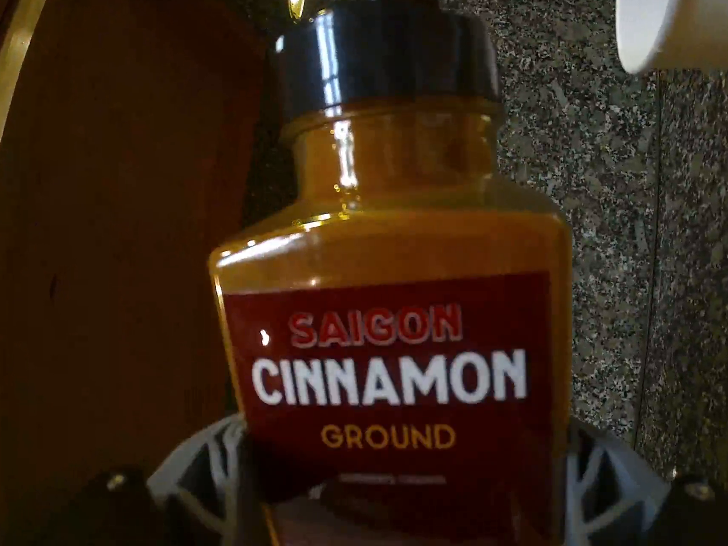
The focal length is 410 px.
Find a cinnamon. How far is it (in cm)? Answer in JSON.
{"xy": [394, 291], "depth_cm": 7.9}
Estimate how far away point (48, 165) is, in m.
0.247
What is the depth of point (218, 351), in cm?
46.8
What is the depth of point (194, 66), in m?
0.374
